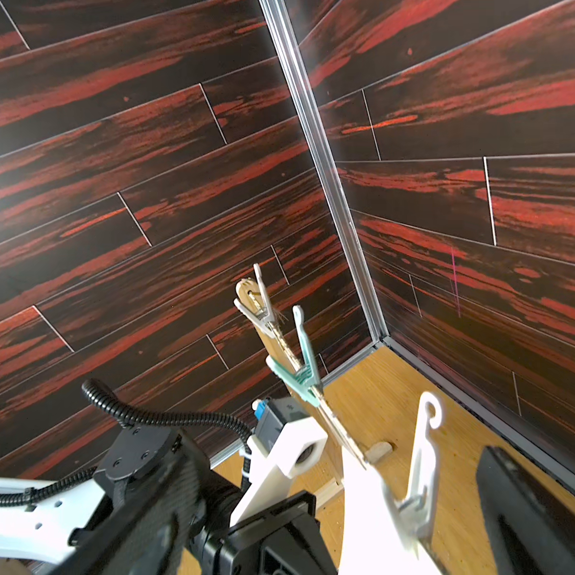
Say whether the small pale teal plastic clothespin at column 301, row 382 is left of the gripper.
yes
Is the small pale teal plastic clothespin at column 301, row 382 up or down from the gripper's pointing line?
Down.
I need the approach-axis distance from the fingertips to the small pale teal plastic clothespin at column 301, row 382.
5.4 in forward.
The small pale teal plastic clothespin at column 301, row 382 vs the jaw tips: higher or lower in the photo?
Higher.
